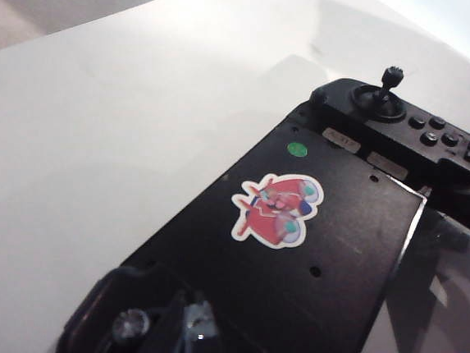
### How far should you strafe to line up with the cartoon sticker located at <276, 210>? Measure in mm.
31 to the right

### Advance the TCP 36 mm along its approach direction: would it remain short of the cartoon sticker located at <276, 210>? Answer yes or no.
yes

